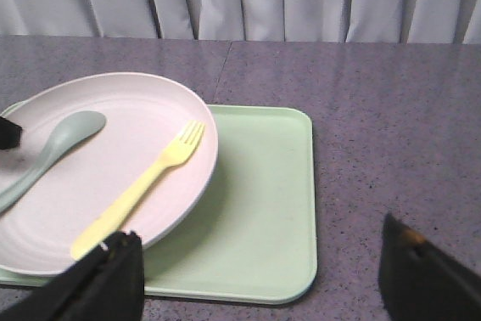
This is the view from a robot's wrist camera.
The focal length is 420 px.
- From the jaws, how far left or right is the green tray at (x=244, y=247)?
- Looks like 0.4 inches to the left.
- Given the gripper's current pointing direction, how far ahead of the fingertips is the plate at (x=146, y=109)?
- 13.7 inches or so.
- The plate at (x=146, y=109), left of the hand or right of it?
- Left.
- How far does the TCP still need to travel forward to reach the level of the green tray at (x=244, y=247)?
- 7.9 inches from the fingertips.
